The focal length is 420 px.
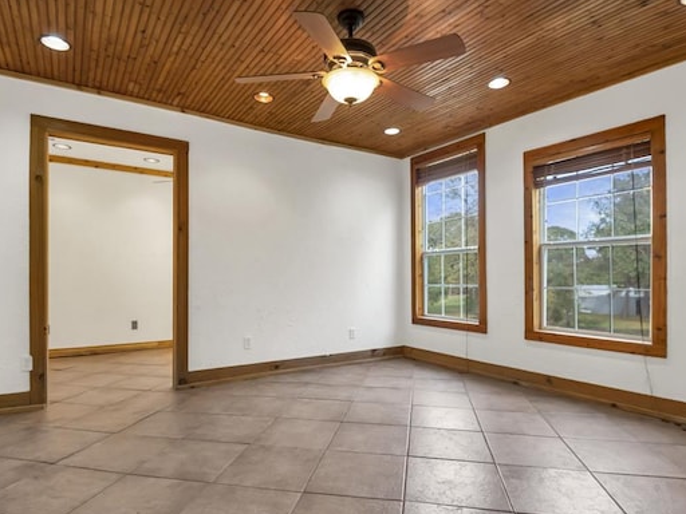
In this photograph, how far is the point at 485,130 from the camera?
4.70 m

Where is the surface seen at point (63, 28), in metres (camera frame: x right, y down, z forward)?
(-1.89, -1.55, 2.78)

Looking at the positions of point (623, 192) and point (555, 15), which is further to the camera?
point (623, 192)

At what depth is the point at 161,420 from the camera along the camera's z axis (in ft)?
10.7

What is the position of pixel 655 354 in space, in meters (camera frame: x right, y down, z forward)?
(2.49, 0.77, 3.35)

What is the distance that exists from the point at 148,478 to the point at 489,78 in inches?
149

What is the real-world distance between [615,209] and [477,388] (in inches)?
82.2

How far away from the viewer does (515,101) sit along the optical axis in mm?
4008

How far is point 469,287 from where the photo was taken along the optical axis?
501 centimetres

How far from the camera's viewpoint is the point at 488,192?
15.4 feet

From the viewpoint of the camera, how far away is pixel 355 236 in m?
5.45

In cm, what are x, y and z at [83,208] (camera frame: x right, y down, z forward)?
(-370, -70, 590)

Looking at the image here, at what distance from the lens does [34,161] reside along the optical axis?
3522 millimetres

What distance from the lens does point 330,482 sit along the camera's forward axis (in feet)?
7.58

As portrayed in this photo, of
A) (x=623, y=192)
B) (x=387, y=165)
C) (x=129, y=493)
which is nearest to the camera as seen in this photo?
(x=129, y=493)

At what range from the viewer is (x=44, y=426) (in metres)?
3.11

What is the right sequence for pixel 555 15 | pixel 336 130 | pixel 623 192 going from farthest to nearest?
pixel 336 130 → pixel 623 192 → pixel 555 15

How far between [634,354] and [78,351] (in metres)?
6.50

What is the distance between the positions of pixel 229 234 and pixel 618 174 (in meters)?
3.78

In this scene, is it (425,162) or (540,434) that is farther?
(425,162)

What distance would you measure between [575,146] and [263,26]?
298cm

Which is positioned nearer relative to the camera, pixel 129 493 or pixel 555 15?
pixel 129 493

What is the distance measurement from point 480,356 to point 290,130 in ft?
11.1
